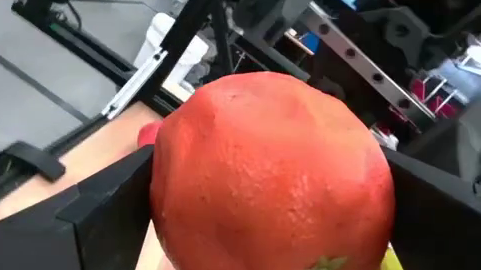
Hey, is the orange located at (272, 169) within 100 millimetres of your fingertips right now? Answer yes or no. yes
